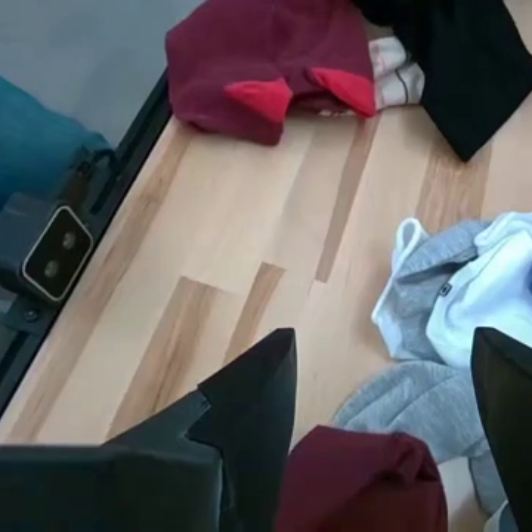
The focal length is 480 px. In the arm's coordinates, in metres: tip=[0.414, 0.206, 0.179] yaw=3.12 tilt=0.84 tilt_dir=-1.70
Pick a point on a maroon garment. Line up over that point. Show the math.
Maroon garment: pixel (359, 481)
Where the gripper would land: (324, 434)
Error right in the picture ≈ 0.013 m
Error up in the picture ≈ -0.021 m
Picture right, in the arm's axes = (cos(yaw), sin(yaw)) = (cos(3.12), sin(3.12)) = (-1.000, 0.022)
Picture up, in the arm's axes = (-sin(yaw), cos(yaw)) = (-0.022, -1.000)
Move = error right · picture right + error up · picture up = 0.013 · (-1.000, 0.022) + (-0.021) · (-0.022, -1.000) = (-0.013, 0.021) m
New position = tip + move = (0.414, 0.206) + (-0.013, 0.021) = (0.401, 0.227) m
Length of the move = √((-0.013)² + 0.021²) = 0.025 m
Lined up to begin with (within 0.02 m)? 0.025 ≥ 0.02, so no
